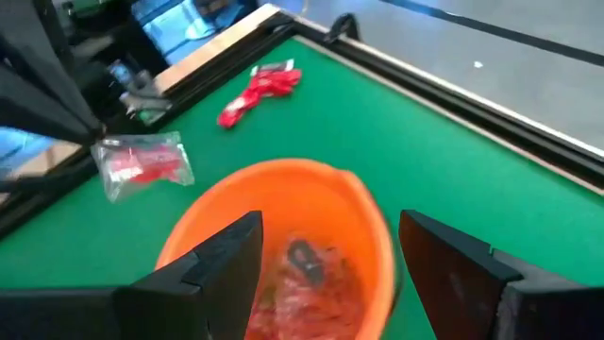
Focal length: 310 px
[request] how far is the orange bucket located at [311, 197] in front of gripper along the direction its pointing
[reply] The approach depth from the fingertips to the orange bucket is about 13.7 cm.
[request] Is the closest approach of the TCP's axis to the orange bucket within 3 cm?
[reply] No
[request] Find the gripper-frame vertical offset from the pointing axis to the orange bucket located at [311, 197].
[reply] The TCP, moving up or down in the gripper's own frame to center on the orange bucket located at [311, 197], needs to go 5.5 cm down.
